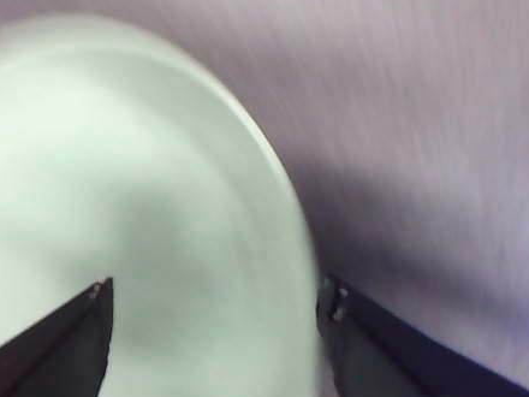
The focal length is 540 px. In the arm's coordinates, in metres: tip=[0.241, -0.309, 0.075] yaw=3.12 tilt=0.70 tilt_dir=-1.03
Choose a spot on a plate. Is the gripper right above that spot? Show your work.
Plate: at (77, 254)
Going straight down, the gripper lands at: (287, 296)
Gap right in the image ≈ -0.085 m
Gap up in the image ≈ 0.018 m
Image right, in the arm's axes = (cos(yaw), sin(yaw)) = (cos(3.12), sin(3.12)) = (-1.000, 0.022)
Image up, in the arm's axes = (-sin(yaw), cos(yaw)) = (-0.022, -1.000)
Move = gap right × image right + gap up × image up = -0.085 × (-1.000, 0.022) + 0.018 × (-0.022, -1.000) = (0.085, -0.020) m
Target = tip + move = (0.241, -0.309) + (0.085, -0.020) = (0.326, -0.329) m
Distance to move = √(0.085² + (-0.020)²) = 0.087 m
Lined up (within 0.02 m)? 0.087 ≥ 0.02, so no
